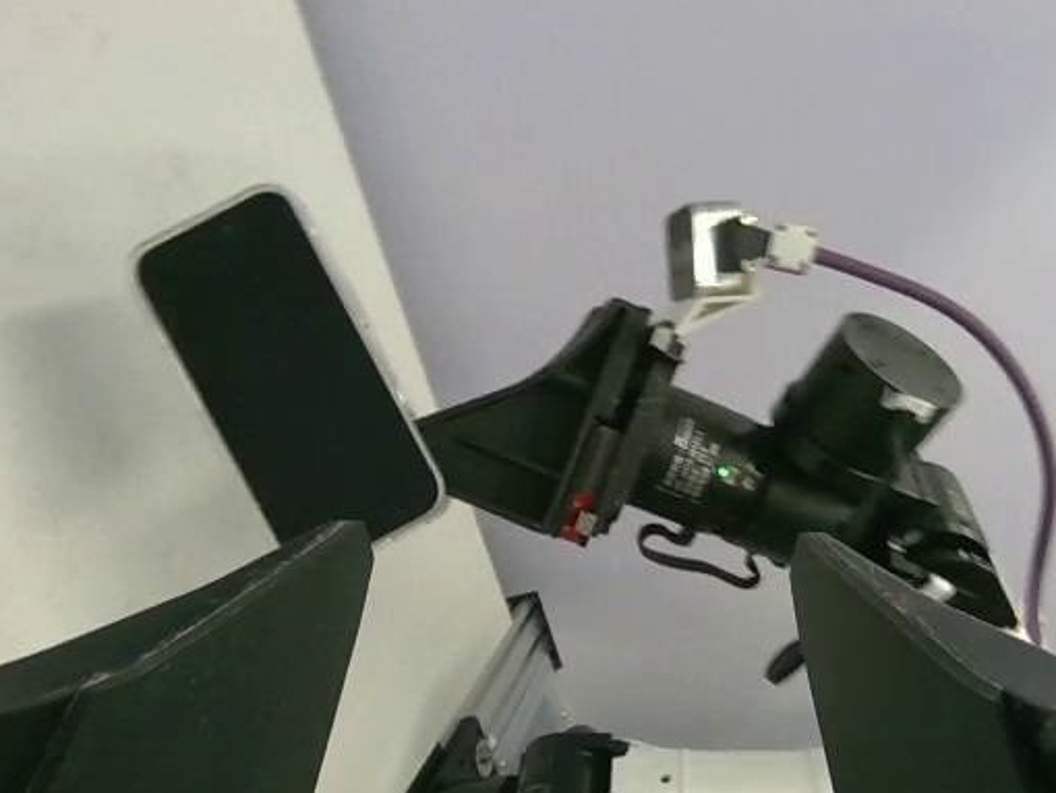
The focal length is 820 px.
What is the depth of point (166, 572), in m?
0.43
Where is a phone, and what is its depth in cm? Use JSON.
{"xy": [326, 446], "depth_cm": 31.6}
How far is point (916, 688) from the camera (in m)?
0.09
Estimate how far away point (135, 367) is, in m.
0.44
